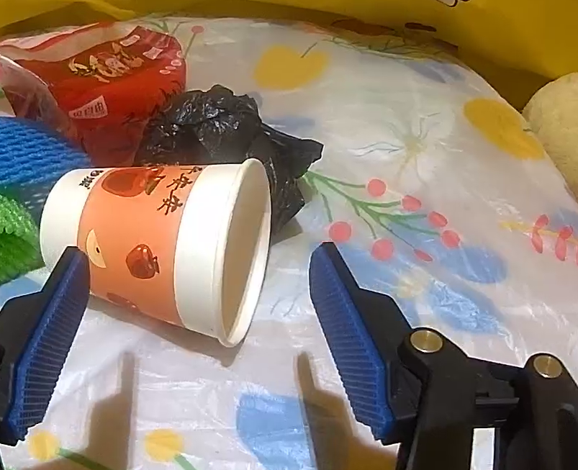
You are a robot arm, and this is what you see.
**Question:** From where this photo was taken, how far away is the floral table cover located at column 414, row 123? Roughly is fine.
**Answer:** 30 centimetres

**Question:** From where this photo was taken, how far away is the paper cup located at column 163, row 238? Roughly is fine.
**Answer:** 14 centimetres

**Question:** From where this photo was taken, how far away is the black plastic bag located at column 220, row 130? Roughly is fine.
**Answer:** 21 centimetres

